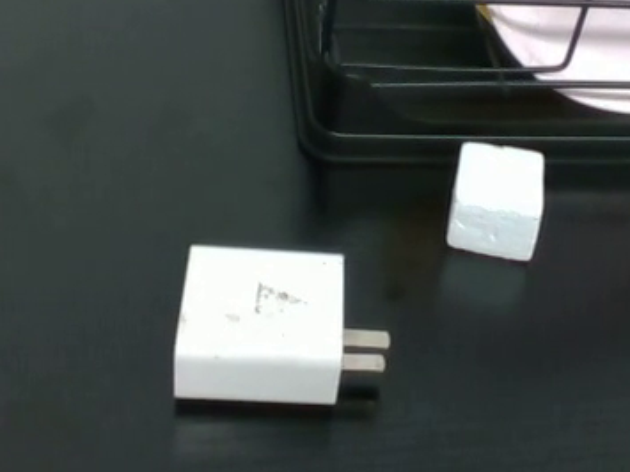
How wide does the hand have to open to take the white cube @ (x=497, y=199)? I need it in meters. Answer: My estimate is 0.034 meters.
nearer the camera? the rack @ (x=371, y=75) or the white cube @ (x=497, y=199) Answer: It's the white cube.
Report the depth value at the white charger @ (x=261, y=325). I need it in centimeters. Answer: Close to 34.4 centimeters.
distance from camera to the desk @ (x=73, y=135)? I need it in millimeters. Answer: About 448 millimeters from the camera.
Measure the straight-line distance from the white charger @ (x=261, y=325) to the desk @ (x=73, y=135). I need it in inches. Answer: My estimate is 5.9 inches.
